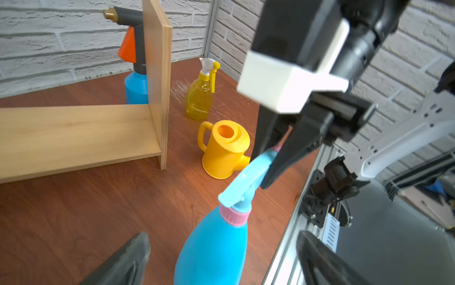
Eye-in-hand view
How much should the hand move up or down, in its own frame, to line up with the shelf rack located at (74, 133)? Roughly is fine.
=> down by 0.03m
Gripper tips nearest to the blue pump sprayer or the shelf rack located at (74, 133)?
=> the shelf rack
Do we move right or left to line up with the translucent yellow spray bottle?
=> left
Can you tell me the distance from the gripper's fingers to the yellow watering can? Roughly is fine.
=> 0.26m
